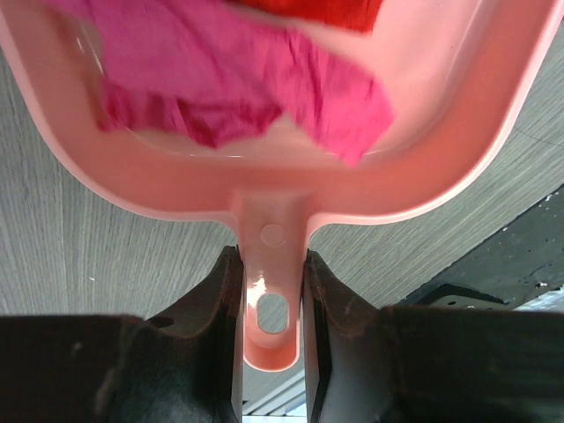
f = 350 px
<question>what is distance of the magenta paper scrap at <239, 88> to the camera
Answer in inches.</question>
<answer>4.4</answer>
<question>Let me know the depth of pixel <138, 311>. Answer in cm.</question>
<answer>24.8</answer>
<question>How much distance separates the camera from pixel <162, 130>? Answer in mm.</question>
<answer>125</answer>
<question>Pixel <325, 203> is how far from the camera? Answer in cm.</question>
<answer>12.1</answer>
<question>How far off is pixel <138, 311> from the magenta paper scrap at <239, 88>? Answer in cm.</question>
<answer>19.7</answer>
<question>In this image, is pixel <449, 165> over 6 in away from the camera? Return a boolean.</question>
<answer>false</answer>
